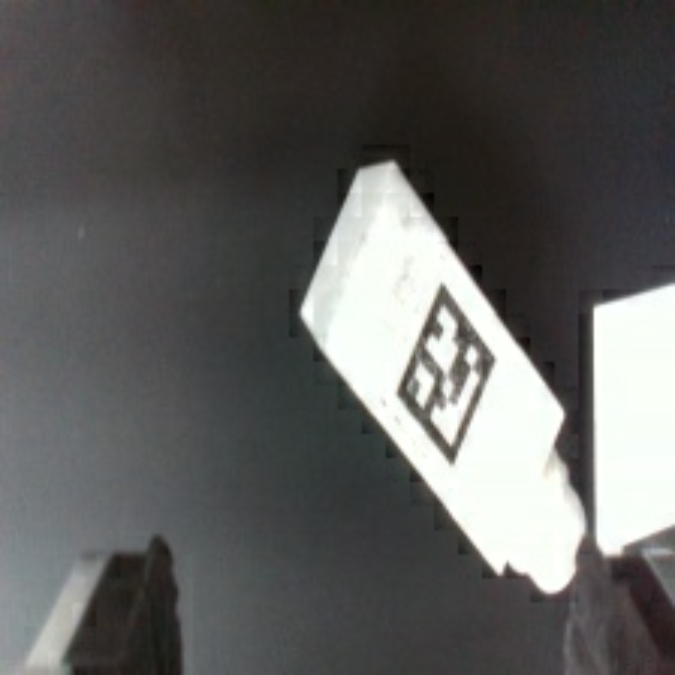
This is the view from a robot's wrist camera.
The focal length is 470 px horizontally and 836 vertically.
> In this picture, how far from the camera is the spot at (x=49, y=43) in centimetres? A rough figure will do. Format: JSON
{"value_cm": 12}
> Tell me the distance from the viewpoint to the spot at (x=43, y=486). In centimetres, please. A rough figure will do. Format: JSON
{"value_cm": 13}
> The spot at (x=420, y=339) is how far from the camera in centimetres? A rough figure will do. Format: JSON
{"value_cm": 12}
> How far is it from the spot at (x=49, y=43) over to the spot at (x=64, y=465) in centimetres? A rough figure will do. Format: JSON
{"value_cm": 6}
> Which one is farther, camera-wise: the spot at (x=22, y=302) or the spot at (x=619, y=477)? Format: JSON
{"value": "spot at (x=619, y=477)"}
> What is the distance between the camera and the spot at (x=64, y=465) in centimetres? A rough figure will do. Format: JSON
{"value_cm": 13}
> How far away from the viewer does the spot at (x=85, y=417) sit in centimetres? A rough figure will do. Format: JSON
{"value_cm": 13}
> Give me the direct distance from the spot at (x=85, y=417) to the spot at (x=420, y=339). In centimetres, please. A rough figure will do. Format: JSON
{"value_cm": 9}
